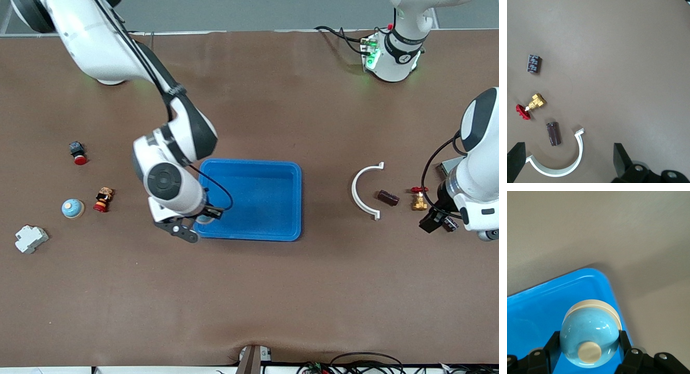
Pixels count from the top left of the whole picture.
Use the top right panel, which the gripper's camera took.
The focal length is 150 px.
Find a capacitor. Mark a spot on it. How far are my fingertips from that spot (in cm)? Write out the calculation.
Where the fingertips would meet: at (569, 150), depth ≈ 16.4 cm
Capacitor: at (553, 133), depth ≈ 41.0 cm
Forward = object depth − fingertip depth = 41.0 − 16.4 = 24.6 cm
Right of the fingertips ≈ -5.8 cm
Down from the fingertips ≈ 4.6 cm
Straight-line distance = √(forward² + right² + down²) = √(24.6² + (-5.8)² + 4.6²) = 25.7 cm
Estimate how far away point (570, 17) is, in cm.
40.6
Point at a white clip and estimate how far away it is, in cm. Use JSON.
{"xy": [572, 167], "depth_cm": 41.6}
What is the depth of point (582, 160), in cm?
43.3
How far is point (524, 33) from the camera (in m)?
0.422
